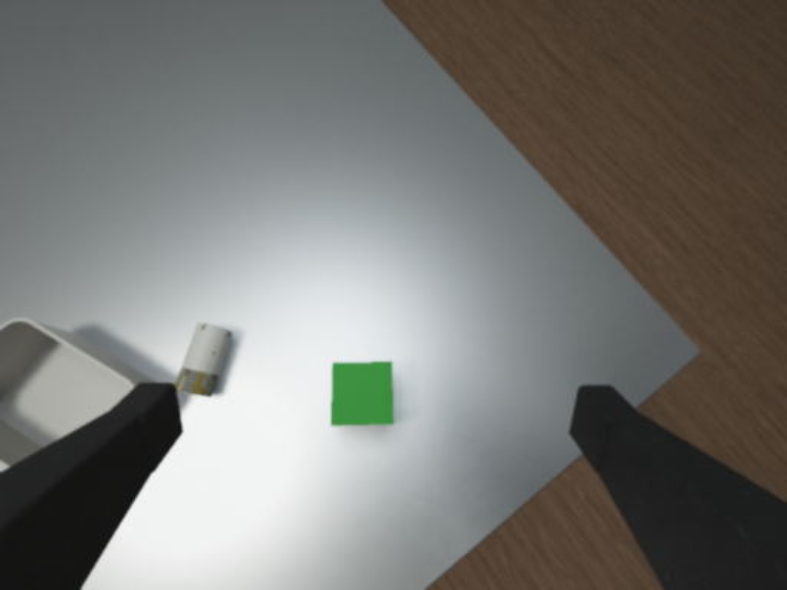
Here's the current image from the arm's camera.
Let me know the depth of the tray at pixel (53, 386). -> ~0.287 m
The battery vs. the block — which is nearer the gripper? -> the block
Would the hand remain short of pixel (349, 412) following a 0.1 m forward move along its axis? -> yes
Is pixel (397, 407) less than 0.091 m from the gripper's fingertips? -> no
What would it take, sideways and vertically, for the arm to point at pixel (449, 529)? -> right by 0.046 m, then down by 0.184 m
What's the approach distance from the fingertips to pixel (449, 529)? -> ~0.117 m
